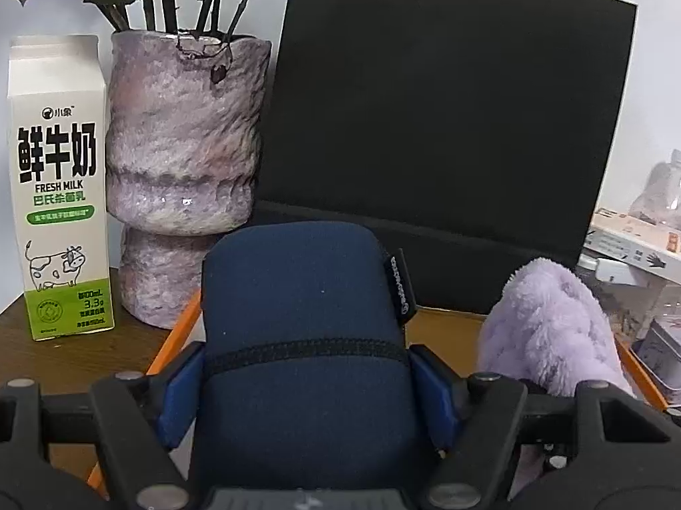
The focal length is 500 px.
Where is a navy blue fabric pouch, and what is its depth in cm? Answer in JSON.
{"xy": [302, 313], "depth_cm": 14.1}
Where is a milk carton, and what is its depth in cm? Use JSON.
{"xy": [59, 186], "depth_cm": 32.2}
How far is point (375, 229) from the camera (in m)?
0.359
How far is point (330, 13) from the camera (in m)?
0.314
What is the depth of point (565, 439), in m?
0.089
